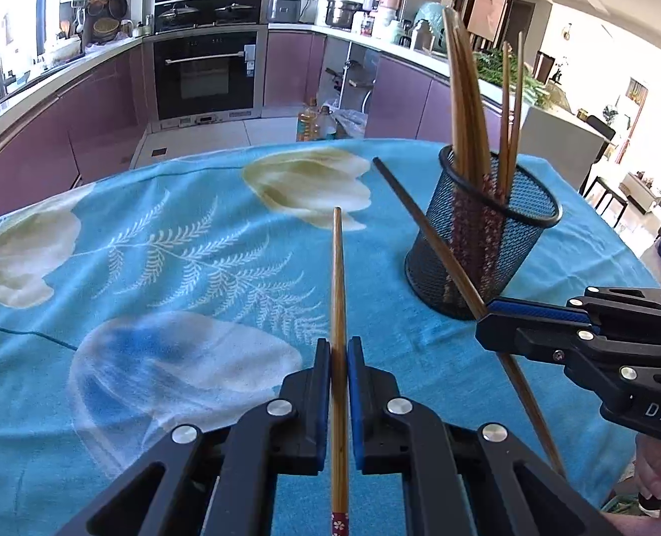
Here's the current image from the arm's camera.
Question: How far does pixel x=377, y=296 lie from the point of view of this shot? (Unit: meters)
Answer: 0.214 m

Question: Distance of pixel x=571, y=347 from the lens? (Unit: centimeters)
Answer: 9.1 cm

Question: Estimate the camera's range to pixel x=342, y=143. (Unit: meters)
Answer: 0.337 m

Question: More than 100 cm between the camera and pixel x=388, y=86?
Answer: yes

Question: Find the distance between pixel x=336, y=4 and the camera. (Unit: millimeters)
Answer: 1498 mm

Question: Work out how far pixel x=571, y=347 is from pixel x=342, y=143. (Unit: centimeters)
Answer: 31.3 cm

